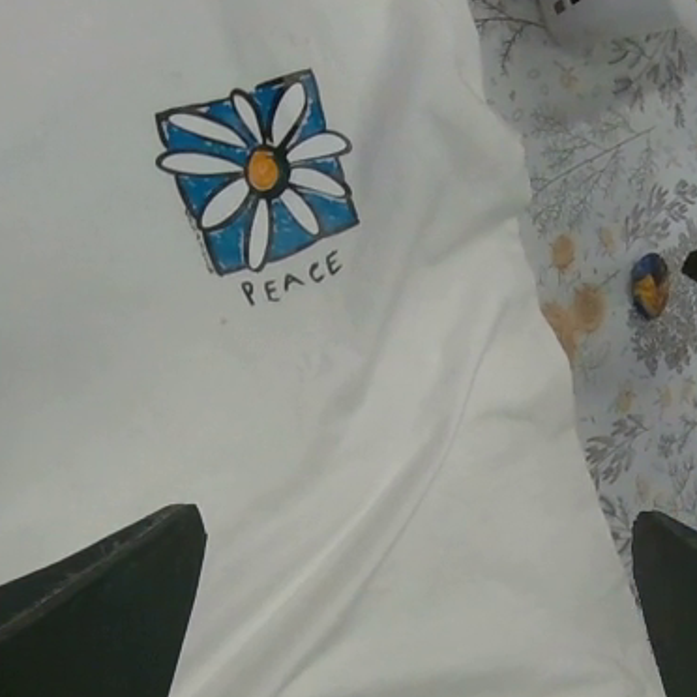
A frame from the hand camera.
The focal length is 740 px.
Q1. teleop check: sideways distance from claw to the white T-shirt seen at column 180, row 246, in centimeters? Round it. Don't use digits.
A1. Ten centimetres to the left.

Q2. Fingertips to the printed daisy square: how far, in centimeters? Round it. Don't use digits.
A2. Twenty-two centimetres.

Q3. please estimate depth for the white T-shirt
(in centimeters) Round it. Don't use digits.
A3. Twenty-nine centimetres.

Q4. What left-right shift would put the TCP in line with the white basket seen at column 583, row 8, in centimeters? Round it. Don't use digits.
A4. Nine centimetres to the right.

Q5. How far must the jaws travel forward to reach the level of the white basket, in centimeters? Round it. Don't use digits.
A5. Thirty-five centimetres.

